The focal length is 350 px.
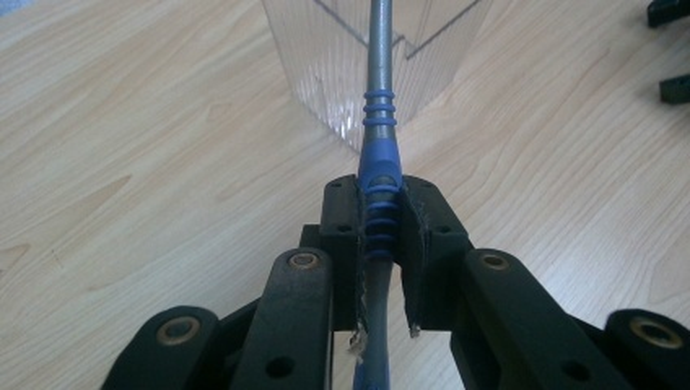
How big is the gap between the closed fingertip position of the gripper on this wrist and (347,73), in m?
0.09

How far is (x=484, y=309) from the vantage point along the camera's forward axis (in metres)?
0.06

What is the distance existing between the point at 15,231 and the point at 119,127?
90 mm

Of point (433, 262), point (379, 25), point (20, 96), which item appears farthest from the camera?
point (20, 96)

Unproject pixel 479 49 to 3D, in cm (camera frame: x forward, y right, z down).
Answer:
(27.6, 10.5, -11.5)

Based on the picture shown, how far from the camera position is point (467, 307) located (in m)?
0.07

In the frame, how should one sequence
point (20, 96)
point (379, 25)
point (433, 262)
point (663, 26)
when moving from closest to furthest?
point (433, 262)
point (379, 25)
point (20, 96)
point (663, 26)

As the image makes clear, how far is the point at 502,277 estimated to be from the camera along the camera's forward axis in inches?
2.63

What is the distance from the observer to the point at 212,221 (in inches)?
8.87

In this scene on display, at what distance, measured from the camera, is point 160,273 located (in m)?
0.21

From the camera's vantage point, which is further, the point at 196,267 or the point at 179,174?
the point at 179,174

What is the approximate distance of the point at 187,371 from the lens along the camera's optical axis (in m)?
0.05

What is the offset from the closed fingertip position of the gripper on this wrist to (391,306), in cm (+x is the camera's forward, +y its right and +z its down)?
(9.4, 1.8, 5.8)

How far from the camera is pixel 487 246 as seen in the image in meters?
0.22

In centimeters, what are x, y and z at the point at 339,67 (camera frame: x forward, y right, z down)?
(17.5, -0.3, -6.3)

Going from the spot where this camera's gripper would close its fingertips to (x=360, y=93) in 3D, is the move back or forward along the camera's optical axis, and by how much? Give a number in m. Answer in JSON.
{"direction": "forward", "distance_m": 0.065}

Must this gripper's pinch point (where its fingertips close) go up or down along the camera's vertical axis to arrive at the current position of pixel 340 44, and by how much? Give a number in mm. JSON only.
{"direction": "up", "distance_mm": 75}

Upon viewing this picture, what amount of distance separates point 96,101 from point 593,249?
0.35 meters

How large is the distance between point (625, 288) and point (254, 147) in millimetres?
252

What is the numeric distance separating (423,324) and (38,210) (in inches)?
10.34

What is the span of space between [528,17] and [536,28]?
0.51 inches

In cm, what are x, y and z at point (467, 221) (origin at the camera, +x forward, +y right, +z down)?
(22.7, 7.9, 1.7)

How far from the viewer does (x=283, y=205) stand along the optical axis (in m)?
0.23

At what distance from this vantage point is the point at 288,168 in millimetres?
239

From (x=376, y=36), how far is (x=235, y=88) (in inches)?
6.96

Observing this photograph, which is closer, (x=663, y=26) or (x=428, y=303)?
(x=428, y=303)

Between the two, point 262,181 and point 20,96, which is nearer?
point 262,181
